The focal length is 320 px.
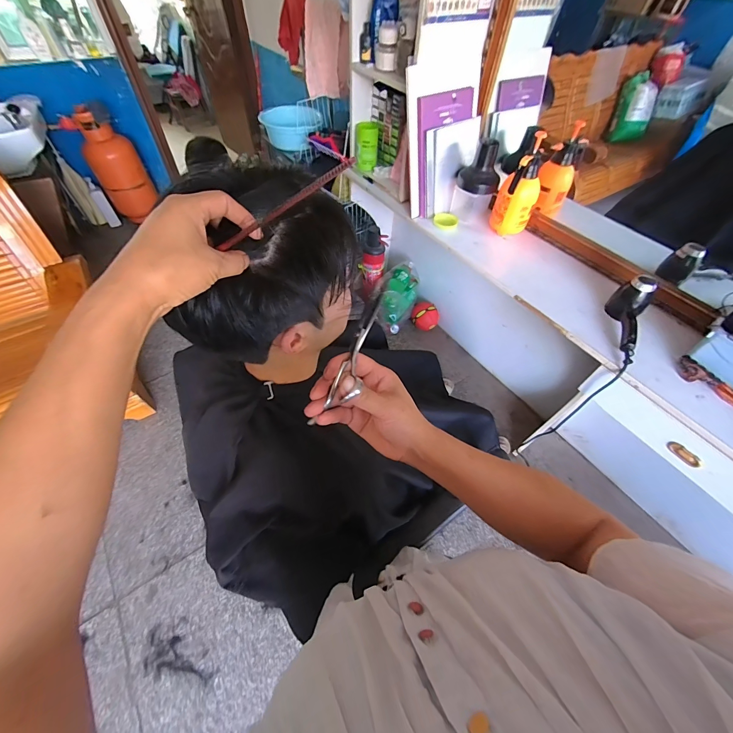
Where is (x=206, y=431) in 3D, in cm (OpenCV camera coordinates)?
(-25.6, 10.4, 51.6)

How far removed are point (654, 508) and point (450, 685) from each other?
157.7 centimetres

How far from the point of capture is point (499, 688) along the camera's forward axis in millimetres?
178

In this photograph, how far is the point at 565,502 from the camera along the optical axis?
12.52 inches

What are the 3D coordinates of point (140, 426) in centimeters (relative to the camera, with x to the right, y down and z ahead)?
(-103.0, 27.2, 147.2)

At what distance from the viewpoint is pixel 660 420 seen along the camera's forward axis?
0.810 m

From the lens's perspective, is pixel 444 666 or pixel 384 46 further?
pixel 384 46

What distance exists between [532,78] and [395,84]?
530mm

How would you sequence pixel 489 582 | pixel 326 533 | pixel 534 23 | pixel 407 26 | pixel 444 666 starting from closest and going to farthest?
1. pixel 444 666
2. pixel 489 582
3. pixel 326 533
4. pixel 407 26
5. pixel 534 23

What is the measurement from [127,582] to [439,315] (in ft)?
6.059

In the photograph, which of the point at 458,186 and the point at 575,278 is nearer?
the point at 575,278

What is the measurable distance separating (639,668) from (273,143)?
2171 millimetres

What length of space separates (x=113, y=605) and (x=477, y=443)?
1.342 meters

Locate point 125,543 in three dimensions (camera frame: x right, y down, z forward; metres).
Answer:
(-0.906, 0.664, 1.211)

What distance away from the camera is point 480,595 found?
9.36 inches

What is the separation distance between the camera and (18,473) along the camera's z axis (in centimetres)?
17.0

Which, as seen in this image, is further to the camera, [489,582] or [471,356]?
[471,356]

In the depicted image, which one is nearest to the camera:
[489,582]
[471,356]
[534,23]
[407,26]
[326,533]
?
[489,582]

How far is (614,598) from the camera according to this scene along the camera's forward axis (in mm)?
213

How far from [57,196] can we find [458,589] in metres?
2.689

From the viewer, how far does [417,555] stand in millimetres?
442

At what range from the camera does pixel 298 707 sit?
20.0 centimetres

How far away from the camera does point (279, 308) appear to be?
0.309 metres
